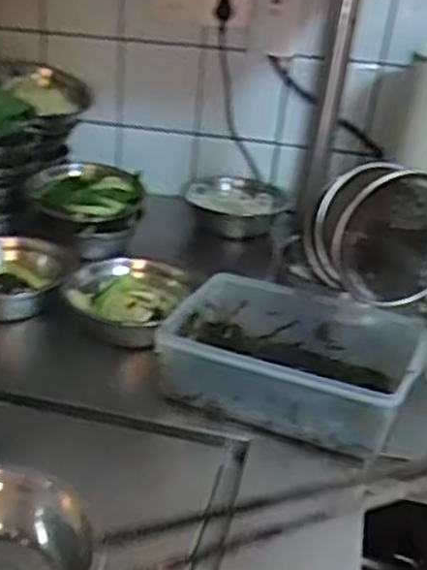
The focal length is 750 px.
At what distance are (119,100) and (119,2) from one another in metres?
0.170

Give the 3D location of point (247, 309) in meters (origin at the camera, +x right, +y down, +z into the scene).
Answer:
(0.043, 0.034, 0.994)

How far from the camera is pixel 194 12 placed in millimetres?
1266

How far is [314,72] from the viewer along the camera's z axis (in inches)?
51.41

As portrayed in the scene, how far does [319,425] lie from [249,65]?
73.9 cm

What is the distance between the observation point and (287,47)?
1.296 m

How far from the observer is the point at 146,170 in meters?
1.446

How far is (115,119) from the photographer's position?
140.0 centimetres

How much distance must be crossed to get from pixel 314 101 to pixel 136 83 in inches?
12.20

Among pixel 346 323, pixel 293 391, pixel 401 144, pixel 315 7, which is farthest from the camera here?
pixel 401 144

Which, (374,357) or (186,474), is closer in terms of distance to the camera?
(186,474)

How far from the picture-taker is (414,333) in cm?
92.0

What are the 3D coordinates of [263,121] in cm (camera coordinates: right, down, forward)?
(8.4, -27.9, 136.9)

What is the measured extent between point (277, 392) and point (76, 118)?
763mm

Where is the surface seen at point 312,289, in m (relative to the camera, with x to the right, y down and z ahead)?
(0.120, 0.008, 0.948)

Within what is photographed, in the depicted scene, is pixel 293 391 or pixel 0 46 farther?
pixel 0 46

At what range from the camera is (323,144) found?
136.3cm

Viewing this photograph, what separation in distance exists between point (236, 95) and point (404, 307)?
1.920 ft

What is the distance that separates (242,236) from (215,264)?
0.211 feet

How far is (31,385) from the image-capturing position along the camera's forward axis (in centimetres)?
96.2

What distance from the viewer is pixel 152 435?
2.633 ft

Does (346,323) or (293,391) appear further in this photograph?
(346,323)

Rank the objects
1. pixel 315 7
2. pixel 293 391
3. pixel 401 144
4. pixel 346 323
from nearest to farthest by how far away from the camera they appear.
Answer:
pixel 293 391 → pixel 346 323 → pixel 315 7 → pixel 401 144
